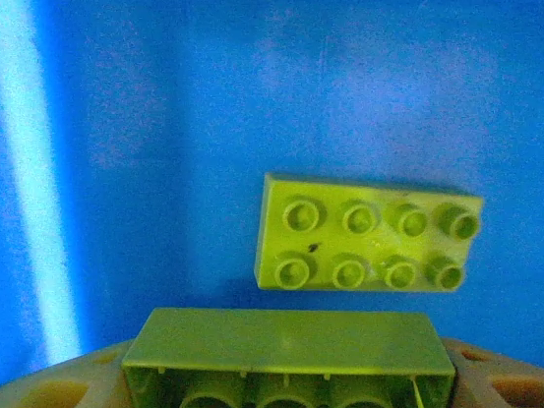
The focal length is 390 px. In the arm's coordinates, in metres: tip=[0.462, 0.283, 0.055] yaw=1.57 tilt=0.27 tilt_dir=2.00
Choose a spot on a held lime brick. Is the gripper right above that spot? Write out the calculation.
Held lime brick: pixel (288, 345)
Where the gripper would land: (289, 363)
Offset right in the image ≈ -0.003 m
Offset up in the image ≈ 0.014 m
Image right, in the arm's axes = (cos(yaw), sin(yaw)) = (cos(1.57), sin(1.57)) = (0.001, 1.000)
Image up, in the arm's axes = (-sin(yaw), cos(yaw)) = (-1.000, 0.001)
Move = offset right × image right + offset up × image up = -0.003 × (0.001, 1.000) + 0.014 × (-1.000, 0.001) = (-0.014, -0.003) m
New position = tip + move = (0.462, 0.283) + (-0.014, -0.003) = (0.448, 0.280) m
Length of the move = √((-0.014)² + (-0.003)²) = 0.014 m
Lined up (within 0.02 m)? 0.014 < 0.02, so yes
